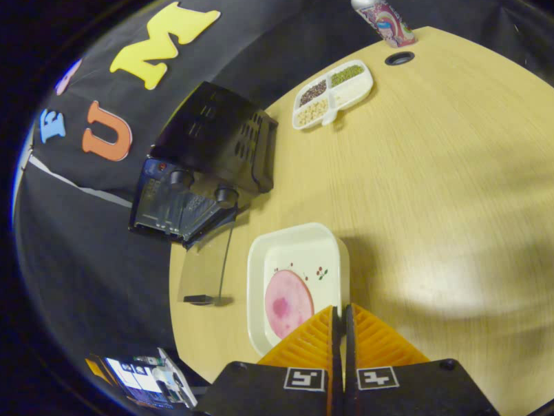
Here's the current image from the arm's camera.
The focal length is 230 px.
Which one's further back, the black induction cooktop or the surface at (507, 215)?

I can't see the black induction cooktop here.

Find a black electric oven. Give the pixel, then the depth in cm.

(206, 162), 29.0 cm

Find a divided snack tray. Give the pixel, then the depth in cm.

(332, 93), 31.0 cm

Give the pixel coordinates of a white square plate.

(296, 255)

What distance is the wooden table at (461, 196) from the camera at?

It's about 13.2 cm away.

